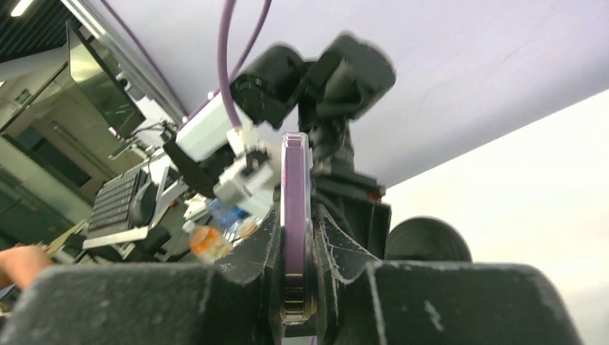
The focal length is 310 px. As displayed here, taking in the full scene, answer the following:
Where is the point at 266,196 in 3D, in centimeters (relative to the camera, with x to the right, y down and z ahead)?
(-3.1, 1.9, 26.3)

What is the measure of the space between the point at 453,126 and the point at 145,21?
2.446 ft

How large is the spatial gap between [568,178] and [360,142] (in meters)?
0.418

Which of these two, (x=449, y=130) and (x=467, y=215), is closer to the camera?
(x=467, y=215)

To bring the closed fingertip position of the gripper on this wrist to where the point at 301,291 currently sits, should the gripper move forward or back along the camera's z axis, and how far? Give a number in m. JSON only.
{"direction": "back", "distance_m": 0.046}

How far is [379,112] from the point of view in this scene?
0.746 m

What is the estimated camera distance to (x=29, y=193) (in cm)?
444.2

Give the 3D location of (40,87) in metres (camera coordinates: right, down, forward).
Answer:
(-3.768, -1.239, 4.418)

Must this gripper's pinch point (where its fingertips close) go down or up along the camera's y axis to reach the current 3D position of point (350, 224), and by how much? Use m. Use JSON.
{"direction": "down", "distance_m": 0.031}

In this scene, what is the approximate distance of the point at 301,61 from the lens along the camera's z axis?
0.343 metres

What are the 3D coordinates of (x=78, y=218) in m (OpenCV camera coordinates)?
(-3.399, 0.674, 4.664)

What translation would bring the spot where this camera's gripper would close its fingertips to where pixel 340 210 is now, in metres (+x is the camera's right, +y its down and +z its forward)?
(0.035, 0.016, 0.127)

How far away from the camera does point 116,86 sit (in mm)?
629

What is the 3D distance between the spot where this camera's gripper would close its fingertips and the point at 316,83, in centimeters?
18.4

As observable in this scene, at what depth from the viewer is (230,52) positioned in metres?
0.695

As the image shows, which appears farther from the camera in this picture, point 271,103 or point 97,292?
point 271,103

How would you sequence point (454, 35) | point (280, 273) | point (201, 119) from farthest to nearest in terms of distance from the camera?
point (454, 35)
point (201, 119)
point (280, 273)

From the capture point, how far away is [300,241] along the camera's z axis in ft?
0.353

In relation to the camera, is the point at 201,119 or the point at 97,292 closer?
the point at 97,292

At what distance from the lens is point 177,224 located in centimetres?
326.0

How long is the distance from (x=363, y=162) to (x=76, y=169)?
5.311 m

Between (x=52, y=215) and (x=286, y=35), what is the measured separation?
5.400 m

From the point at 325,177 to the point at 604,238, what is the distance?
0.439m

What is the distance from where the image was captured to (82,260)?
7.527ft

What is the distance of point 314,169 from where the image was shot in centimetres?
27.4

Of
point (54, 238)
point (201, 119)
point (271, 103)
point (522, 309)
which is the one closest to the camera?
point (522, 309)

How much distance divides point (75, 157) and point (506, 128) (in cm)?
559.6
